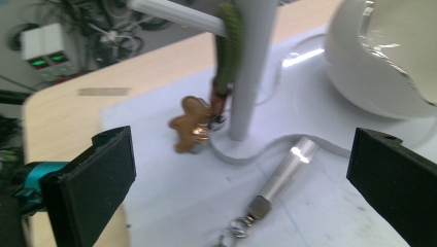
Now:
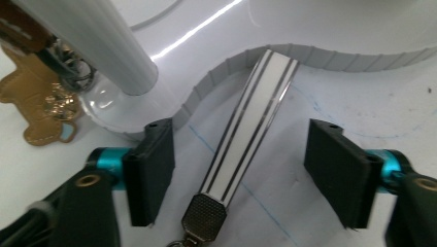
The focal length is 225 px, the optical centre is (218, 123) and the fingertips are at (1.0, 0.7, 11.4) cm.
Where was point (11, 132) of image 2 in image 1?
[165, 142]
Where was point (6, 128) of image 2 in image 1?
[163, 139]
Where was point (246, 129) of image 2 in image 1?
[288, 170]
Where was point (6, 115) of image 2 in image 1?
[162, 133]
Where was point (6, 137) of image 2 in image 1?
[162, 145]
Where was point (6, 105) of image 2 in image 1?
[170, 129]
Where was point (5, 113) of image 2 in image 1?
[162, 132]
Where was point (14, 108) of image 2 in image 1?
[175, 132]
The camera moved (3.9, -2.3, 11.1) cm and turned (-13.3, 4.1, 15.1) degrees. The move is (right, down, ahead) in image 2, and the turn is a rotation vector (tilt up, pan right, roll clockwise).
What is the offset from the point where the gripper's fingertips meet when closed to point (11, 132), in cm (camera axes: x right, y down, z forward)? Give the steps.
Same point in image 1: (165, 142)
Lens distortion: small
With the camera's turn undone = (165, 142) rotated by (13.3, -4.1, -15.1) degrees = (148, 106)
Disparity in x = 148 - 11 = 137 px
Pixels from centre = 148 - 218 = -70 px
Depth = (focal length × move right - pixels from centre × move ahead) / disparity = (225 × 3.9 - (-70) × 11.1) / 137 = (877.5 - (-777)) / 137 = 1654.5 / 137 = 12.1 cm
Right of the camera ≈ -11.3 cm
Down from the camera ≈ 0.5 cm
Offset = (right, down, depth) - fingertips = (-11.3, 0.5, 12.1) - (1.0, 0.7, 11.4) = (-12.3, -0.2, 0.7) cm
Between the fingers? no
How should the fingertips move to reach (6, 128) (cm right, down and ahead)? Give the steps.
Same point in image 1: (163, 139)
Lens distortion: small
With the camera's turn undone = (163, 139) rotated by (13.3, -4.1, -15.1) degrees = (145, 103)
Disparity in x = 145 - 6 = 139 px
Pixels from centre = 145 - 218 = -73 px
Depth = (focal length × move right - pixels from centre × move ahead) / disparity = (225 × 3.9 - (-73) × 11.1) / 139 = (877.5 - (-810.3)) / 139 = 1687.8 / 139 = 12.1 cm
Right of the camera = (x - centre x) × depth / focal length = (6 - 218) × 12.1 / 225 = -11.4 cm
Down from the camera = (y - centre y) × depth / focal length = (128 - 123) × 12.1 / 225 = 0.3 cm
Offset = (right, down, depth) - fingertips = (-11.4, 0.3, 12.1) - (1.0, 0.7, 11.4) = (-12.4, -0.4, 0.7) cm
Between the fingers? no
